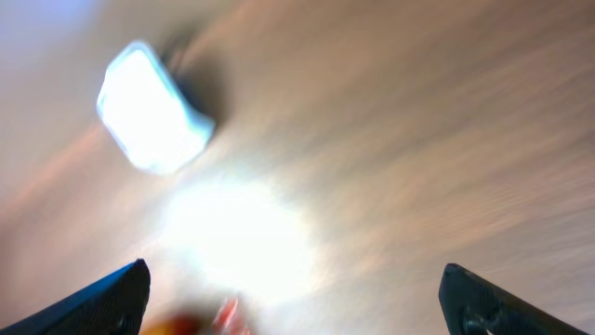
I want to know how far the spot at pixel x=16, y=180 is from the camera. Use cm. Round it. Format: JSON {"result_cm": 62}
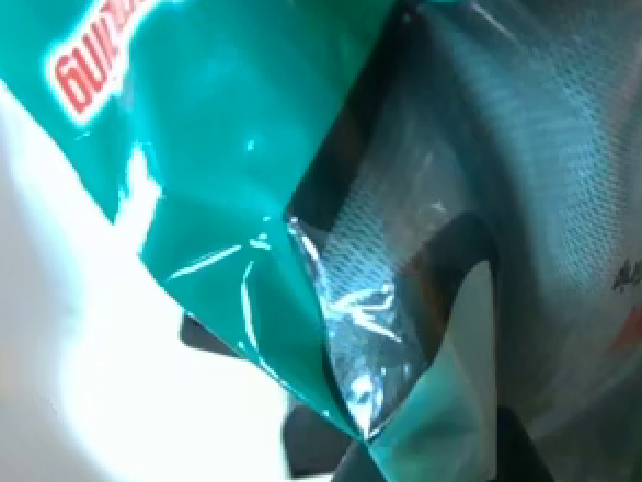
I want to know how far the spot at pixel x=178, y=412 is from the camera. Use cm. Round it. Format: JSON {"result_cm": 290}
